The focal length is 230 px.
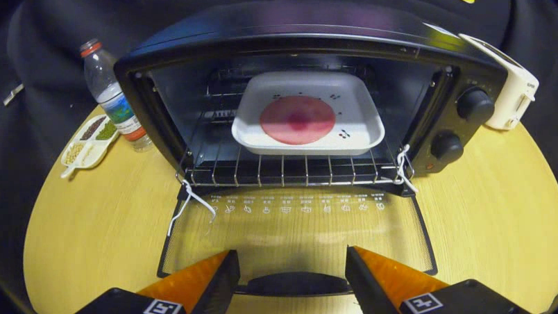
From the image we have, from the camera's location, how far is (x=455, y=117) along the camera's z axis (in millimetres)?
160

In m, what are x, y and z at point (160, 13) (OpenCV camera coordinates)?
(-0.306, -0.414, 0.401)

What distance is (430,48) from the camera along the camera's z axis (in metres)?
0.115

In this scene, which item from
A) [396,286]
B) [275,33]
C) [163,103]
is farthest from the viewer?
[163,103]

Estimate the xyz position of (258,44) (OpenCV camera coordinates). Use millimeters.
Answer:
(-14, -80, 125)

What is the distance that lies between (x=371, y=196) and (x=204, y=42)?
0.245m

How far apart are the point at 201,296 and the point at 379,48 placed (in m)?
0.191

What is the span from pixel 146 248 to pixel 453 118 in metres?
0.366

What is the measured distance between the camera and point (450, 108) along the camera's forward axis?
153mm

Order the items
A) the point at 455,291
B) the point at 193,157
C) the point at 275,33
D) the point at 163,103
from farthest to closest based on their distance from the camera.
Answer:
1. the point at 193,157
2. the point at 163,103
3. the point at 275,33
4. the point at 455,291

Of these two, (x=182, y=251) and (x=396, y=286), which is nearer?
(x=396, y=286)

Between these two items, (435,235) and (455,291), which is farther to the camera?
(435,235)

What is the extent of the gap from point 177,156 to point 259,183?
101 mm

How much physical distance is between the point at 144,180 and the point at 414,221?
362mm

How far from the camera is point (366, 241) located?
0.214 m

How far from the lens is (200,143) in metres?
0.265

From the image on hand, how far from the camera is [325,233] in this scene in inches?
8.86

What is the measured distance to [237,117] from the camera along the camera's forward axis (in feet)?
0.738

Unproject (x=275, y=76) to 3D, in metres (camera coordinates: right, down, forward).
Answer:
(-0.006, -0.125, 0.290)

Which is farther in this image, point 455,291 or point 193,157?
point 193,157

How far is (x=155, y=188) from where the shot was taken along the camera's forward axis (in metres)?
0.278

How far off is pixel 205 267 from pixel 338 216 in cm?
16.2

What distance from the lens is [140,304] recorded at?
0.062m
